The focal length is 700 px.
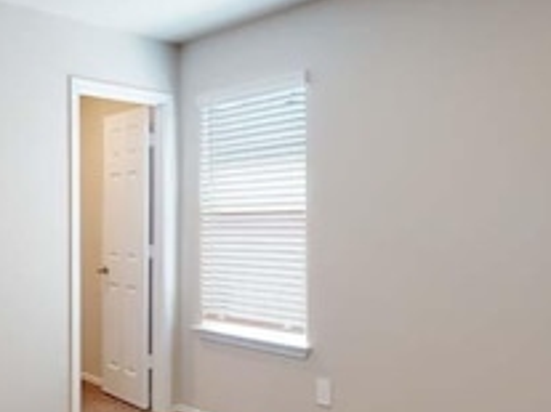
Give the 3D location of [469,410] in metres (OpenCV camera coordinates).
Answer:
(0.83, 0.89, 3.04)

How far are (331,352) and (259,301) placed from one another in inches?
23.9

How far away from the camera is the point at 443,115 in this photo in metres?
3.17

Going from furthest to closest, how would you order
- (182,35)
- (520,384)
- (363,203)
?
(182,35) → (363,203) → (520,384)

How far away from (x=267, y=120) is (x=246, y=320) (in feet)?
3.86

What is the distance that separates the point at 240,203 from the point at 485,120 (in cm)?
158

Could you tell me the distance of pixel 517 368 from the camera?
2.89 meters

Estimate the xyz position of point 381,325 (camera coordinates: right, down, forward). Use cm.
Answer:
(50, 58, 337)

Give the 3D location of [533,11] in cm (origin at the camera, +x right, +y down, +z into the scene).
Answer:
(102, -77, 287)

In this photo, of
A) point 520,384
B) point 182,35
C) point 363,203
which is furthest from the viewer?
point 182,35

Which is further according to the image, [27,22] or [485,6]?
[27,22]

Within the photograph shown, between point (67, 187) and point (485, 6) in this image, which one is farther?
point (67, 187)

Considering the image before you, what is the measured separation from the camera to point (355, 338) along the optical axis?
11.4 ft

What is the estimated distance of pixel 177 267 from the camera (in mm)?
4457

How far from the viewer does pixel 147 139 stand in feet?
14.6

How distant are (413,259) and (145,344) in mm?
2036

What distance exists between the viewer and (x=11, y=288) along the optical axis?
3.64m

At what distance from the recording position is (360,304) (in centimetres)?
346

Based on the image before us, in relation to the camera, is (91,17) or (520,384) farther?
(91,17)

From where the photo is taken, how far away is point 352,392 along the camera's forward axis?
11.4 feet

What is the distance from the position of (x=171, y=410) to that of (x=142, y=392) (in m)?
0.26

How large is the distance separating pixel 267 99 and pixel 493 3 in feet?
4.47

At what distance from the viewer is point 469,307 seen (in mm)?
3053
